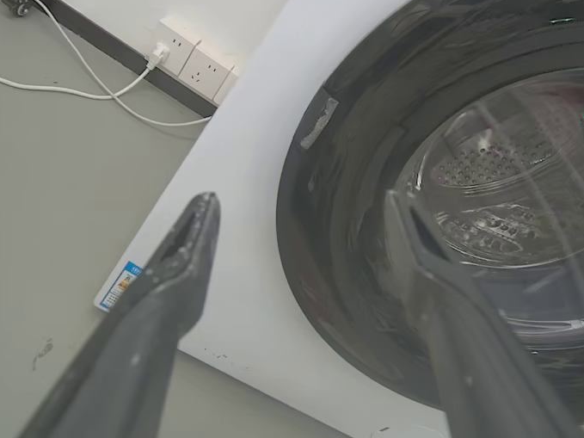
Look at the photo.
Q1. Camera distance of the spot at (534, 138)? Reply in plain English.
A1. Maybe 36.7 cm.

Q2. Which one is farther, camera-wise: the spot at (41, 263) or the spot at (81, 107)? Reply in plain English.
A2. The spot at (81, 107) is further.

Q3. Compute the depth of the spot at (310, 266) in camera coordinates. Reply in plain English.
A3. I'd estimate 41.2 cm.

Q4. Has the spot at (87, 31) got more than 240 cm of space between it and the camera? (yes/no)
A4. no

